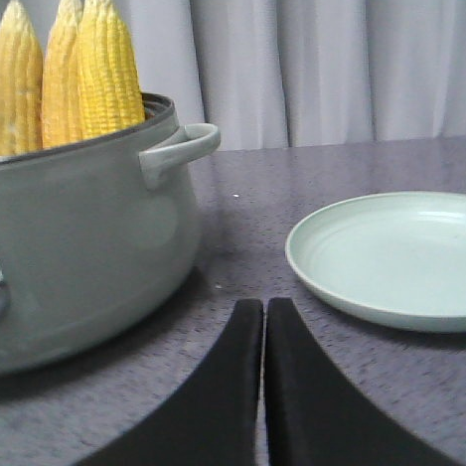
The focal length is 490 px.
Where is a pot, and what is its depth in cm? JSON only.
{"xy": [75, 237], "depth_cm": 27.4}
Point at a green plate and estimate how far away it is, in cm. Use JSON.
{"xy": [410, 259], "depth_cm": 38.2}
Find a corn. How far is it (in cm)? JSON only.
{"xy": [11, 127], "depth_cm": 39.5}
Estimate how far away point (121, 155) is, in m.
0.288
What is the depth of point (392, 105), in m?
0.740
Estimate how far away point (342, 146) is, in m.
0.740
